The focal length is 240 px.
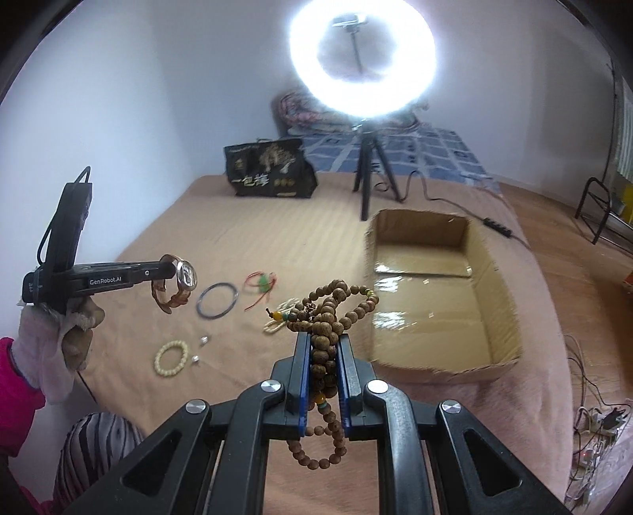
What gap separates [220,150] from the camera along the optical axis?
82.6cm

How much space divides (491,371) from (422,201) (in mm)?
432

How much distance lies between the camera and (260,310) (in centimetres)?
33.5

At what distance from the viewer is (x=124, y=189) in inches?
19.21

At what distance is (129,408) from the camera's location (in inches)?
8.95

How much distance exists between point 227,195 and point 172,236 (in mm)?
206

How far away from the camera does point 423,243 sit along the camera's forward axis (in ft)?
1.273

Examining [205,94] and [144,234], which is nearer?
[144,234]

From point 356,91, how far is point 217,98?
679 mm

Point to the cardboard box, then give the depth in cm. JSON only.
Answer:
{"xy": [487, 254], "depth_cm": 28.2}

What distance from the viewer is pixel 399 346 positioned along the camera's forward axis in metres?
0.266

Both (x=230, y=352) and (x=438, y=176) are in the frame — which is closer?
(x=230, y=352)

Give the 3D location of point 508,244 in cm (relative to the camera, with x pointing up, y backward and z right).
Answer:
(6.3, -38.3, 38.7)

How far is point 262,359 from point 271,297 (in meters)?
0.098

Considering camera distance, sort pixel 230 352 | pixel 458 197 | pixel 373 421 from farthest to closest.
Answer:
pixel 458 197
pixel 230 352
pixel 373 421

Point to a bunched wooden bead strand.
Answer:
(328, 313)

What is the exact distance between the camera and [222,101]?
73.5 centimetres

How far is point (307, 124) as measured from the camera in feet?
3.593

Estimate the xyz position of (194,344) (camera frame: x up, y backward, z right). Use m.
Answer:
(-0.098, -0.305, -0.177)
